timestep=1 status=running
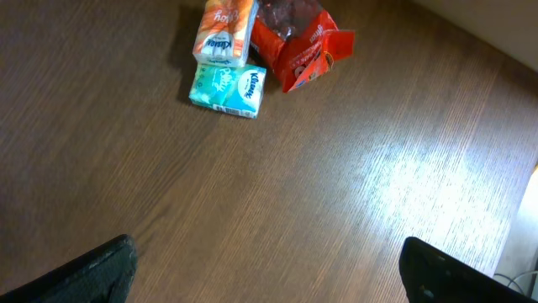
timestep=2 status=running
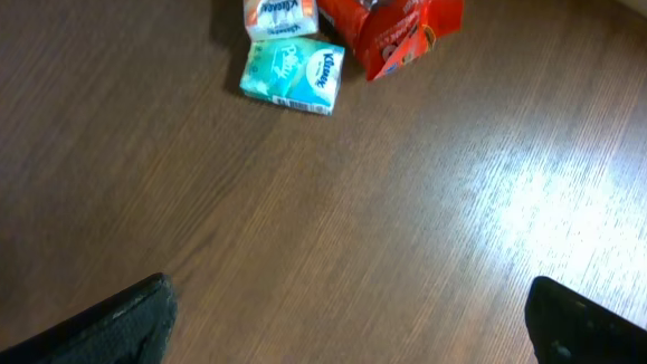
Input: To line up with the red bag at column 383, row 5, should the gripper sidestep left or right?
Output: right
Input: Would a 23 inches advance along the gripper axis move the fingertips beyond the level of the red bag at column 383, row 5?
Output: yep
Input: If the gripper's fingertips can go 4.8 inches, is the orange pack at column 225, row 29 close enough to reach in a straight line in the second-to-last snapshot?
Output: nope
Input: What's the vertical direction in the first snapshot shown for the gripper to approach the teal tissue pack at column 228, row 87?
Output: up
